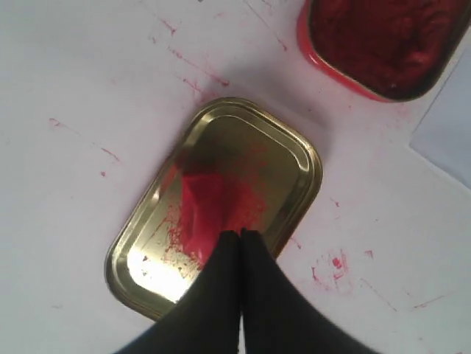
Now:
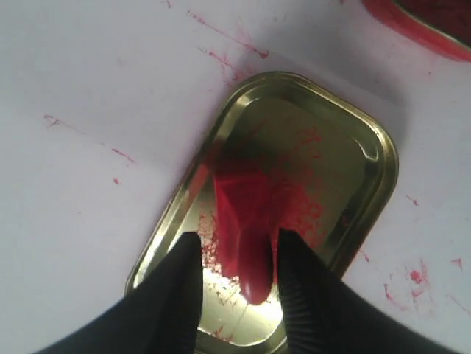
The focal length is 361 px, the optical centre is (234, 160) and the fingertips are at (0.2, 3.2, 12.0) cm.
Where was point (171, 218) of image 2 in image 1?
[145, 206]
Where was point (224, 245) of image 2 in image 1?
[186, 229]
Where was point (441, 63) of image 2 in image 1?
[358, 99]
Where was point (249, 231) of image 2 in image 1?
[207, 219]
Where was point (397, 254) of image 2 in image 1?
[322, 243]
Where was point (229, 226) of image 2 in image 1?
[191, 214]
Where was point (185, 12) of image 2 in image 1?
[166, 48]
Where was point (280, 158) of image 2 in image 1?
[234, 163]
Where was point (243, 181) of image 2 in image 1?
[205, 180]
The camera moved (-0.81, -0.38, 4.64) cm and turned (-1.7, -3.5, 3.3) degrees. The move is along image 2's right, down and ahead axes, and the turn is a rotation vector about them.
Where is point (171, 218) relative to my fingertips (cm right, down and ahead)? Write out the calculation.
Same point in image 1: (145, 206)
Lens distortion: small
Corrected for the turn = (145, 206) rotated by (1.7, 3.5, -3.3) degrees = (171, 199)
Disparity in y = 199 - 218 = -19 px
Pixels from centre = 199 - 160 = 39 px
Depth = (focal length * move down - pixels from centre * move ahead) / disparity = (361 * (-0.38) - 39 * 4.64) / (-19) = (-137.18 - 180.96) / (-19) = -318.14 / (-19) = 16.7 cm
Right of the camera = (x - centre x) * depth / focal length = (171 - 234) * 16.7 / 361 = -2.9 cm
Down from the camera = (y - centre y) * depth / focal length = (218 - 160) * 16.7 / 361 = 2.7 cm
Offset = (right, down, depth) - fingertips = (-2.9, 2.7, 16.7) - (0.2, 3.2, 12.0) = (-3.1, -0.5, 4.7) cm
Between the fingers? no
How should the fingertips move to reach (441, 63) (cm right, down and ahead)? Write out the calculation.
Same point in image 1: (358, 99)
Lens distortion: small
Corrected for the turn = (358, 99) rotated by (1.7, 3.5, -3.3) degrees = (380, 78)
Disparity in x = 380 - 441 = -61 px
Pixels from centre = 380 - 234 = 146 px
Depth = (focal length * move right - pixels from centre * move ahead) / disparity = (361 * (-0.81) - 146 * 4.64) / (-61) = (-292.41 - 677.44) / (-61) = -969.85 / (-61) = 15.9 cm
Right of the camera = (x - centre x) * depth / focal length = (441 - 234) * 15.9 / 361 = 9.1 cm
Down from the camera = (y - centre y) * depth / focal length = (63 - 160) * 15.9 / 361 = -4.3 cm
Offset = (right, down, depth) - fingertips = (9.1, -4.3, 15.9) - (0.2, 3.2, 12.0) = (8.9, -7.5, 3.9) cm
Between the fingers? no
